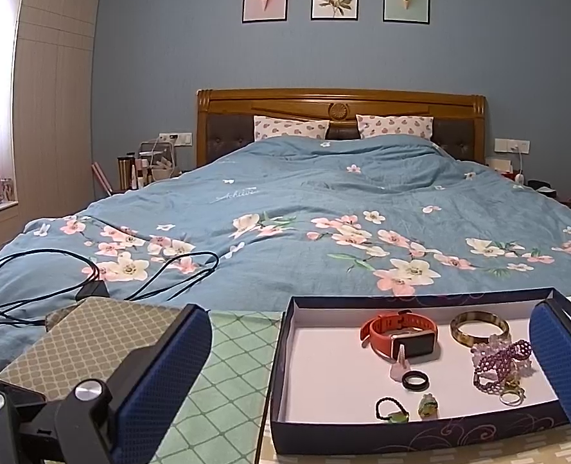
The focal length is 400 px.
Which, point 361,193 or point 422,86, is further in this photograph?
point 422,86

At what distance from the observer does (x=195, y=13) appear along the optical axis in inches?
91.55

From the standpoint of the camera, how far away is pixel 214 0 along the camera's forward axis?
7.485ft

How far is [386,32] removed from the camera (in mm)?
2157

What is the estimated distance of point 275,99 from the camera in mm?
2319

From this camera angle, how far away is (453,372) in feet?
1.014

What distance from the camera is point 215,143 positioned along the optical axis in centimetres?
242.6

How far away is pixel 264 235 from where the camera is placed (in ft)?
2.764

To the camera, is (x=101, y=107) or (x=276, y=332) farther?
(x=101, y=107)

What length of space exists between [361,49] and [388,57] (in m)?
0.180

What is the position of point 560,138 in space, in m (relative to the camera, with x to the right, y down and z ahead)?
(1.818, -0.605, 2.127)

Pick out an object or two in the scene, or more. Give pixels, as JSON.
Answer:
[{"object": "orange-strapped smartwatch", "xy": [401, 335]}, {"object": "brown bangle", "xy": [480, 329]}, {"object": "small black ring", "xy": [415, 380]}, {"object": "silver ring", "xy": [512, 398]}, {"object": "purple beaded bracelet", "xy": [500, 355]}, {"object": "floral blue bed", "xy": [352, 223]}]

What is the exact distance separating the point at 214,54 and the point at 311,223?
193.9 cm

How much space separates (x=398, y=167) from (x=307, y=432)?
172.1 centimetres

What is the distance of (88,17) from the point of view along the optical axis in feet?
7.677

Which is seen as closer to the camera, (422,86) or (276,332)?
(276,332)

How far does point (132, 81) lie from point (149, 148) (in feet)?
1.645

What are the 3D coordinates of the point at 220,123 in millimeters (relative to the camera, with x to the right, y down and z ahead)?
(-422, -664, 2399)
